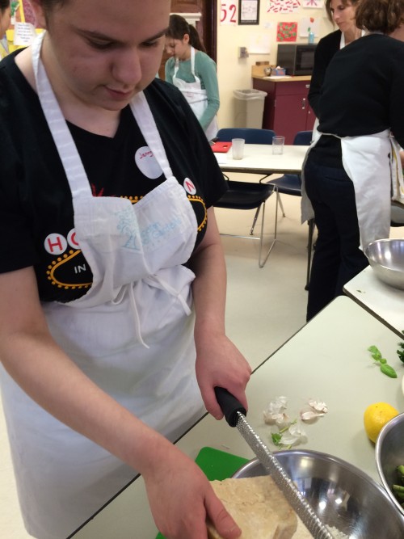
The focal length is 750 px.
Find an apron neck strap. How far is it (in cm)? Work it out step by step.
Location: (59, 125)
Endpoints: (33, 41), (85, 195)
Span in the image = √((85 − 33)² + (195 − 41)²) = 163 px
Real span ≈ 30.3 cm
Depth = focal length × real span / span in the image = 750 × 30.3 / 163 = 139.4 cm
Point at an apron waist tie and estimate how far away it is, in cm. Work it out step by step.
Location: (132, 309)
Endpoints: (123, 286), (145, 347)
Span in the image = √((145 − 123)² + (347 − 286)²) = 65 px
Real span ≈ 13.2 cm
Depth = focal length × real span / span in the image = 750 × 13.2 / 65 = 152.3 cm
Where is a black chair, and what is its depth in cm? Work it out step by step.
Location: (296, 191)
Endpoints: (296, 134), (305, 288)
Span in the image = √((305 − 296)² + (288 − 134)²) = 154 px
Real span ≈ 76.9 cm
Depth = focal length × real span / span in the image = 750 × 76.9 / 154 = 374.5 cm
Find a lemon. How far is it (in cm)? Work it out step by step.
Location: (377, 418)
Endpoints: (367, 434), (387, 403)
Span in the image = √((387 − 367)² + (434 − 403)²) = 37 px
Real span ≈ 7.4 cm
Depth = focal length × real span / span in the image = 750 × 7.4 / 37 = 150.0 cm
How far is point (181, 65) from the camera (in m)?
4.04
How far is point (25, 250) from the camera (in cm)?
136.4
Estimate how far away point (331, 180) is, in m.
2.61
